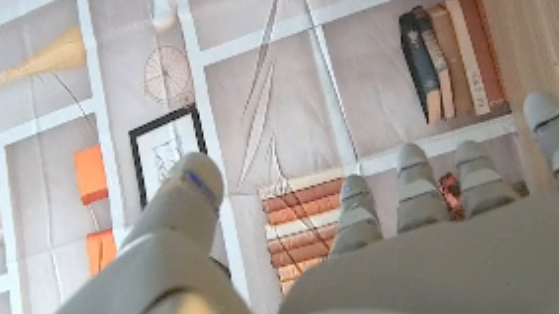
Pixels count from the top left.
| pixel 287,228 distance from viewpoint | 19 in. |
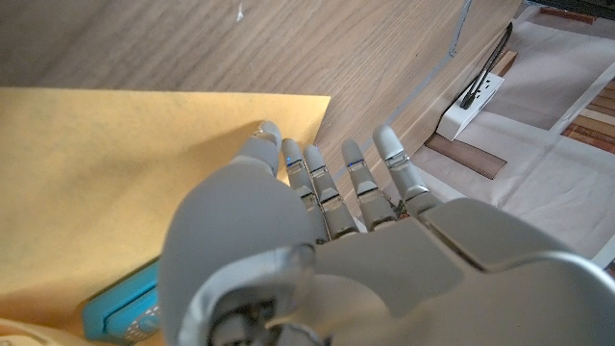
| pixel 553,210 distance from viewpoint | 16 in. |
